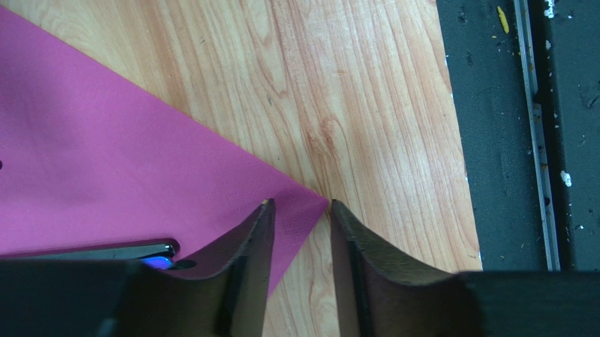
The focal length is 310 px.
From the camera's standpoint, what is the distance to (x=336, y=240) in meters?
0.132

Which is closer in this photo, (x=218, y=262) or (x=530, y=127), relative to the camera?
(x=218, y=262)

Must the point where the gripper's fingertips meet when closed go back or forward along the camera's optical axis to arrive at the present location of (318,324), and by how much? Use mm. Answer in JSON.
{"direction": "forward", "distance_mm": 21}

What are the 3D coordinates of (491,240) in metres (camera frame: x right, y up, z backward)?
(0.101, -0.038, -0.164)

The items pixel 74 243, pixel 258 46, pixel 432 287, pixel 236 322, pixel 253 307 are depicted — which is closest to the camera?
pixel 432 287

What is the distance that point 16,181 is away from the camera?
0.171 metres

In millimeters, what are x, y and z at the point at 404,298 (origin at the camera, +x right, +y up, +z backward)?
(15, -19, -46)

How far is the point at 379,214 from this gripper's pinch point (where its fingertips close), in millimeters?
38

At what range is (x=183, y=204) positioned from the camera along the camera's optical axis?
0.530 feet

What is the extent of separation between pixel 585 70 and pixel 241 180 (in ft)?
0.519

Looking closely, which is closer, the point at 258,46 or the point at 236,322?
the point at 236,322

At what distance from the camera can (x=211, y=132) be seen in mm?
151

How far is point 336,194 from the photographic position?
15.1 centimetres

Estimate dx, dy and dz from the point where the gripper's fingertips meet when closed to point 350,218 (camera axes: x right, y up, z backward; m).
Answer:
(0.019, 0.001, 0.030)

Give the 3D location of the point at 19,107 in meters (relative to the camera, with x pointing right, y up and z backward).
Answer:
(-0.152, 0.034, -0.160)

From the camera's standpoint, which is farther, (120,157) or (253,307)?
(120,157)

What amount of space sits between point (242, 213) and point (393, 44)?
10.9 centimetres

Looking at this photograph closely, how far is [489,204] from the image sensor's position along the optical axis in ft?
0.525

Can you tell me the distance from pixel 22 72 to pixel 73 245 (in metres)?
0.097

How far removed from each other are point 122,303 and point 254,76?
0.125 metres

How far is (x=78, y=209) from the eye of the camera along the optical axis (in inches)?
6.70

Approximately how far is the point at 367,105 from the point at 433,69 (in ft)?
0.106

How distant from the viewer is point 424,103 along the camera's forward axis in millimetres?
137

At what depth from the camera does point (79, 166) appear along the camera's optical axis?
164 mm

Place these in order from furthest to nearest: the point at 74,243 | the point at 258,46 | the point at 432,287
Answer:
the point at 74,243
the point at 258,46
the point at 432,287

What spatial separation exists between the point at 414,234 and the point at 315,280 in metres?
0.057

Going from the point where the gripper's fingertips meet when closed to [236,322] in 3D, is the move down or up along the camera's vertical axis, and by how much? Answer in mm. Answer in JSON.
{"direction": "down", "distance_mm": 17}
